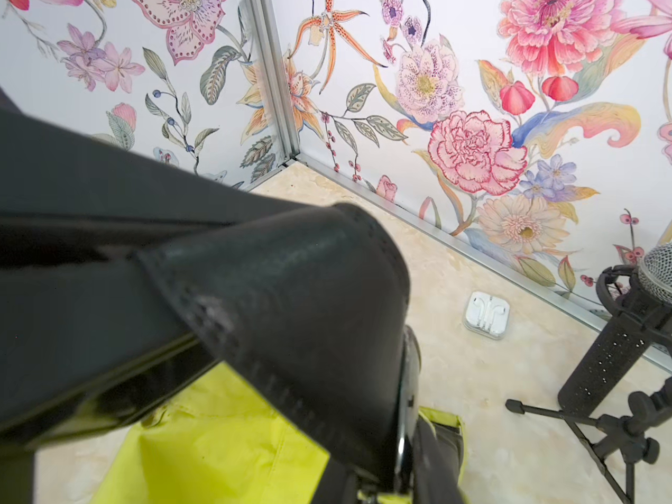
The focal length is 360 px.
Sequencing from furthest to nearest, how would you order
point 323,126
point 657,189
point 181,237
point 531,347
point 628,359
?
point 323,126 > point 531,347 > point 657,189 > point 628,359 > point 181,237

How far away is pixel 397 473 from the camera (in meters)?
0.077

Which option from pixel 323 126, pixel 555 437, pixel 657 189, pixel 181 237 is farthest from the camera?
pixel 323 126

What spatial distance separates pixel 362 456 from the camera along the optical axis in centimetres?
7.0

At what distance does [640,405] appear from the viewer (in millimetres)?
261

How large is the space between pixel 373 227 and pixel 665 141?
16.91 inches

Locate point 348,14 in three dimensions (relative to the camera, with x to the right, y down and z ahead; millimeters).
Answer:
(22, -338, 535)

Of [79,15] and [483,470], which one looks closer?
[483,470]

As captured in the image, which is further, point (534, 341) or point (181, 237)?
point (534, 341)

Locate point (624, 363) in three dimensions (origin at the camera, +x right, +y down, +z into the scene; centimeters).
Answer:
(29.0, 10.4, 32.1)

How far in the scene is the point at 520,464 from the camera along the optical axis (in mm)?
380

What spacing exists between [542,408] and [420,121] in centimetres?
40.9

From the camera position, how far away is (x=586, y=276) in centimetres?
47.3

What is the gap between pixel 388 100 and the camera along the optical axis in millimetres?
565

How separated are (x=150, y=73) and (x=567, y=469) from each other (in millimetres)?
780

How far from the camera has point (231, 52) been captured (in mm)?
682

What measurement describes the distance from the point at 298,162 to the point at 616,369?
2.255 feet

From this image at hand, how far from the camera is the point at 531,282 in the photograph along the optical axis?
534 millimetres

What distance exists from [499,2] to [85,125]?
601mm

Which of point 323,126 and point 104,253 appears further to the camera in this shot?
point 323,126

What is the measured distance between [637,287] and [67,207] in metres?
0.381

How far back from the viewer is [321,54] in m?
0.623

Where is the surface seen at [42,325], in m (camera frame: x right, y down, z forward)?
(-0.039, 0.009, 0.055)
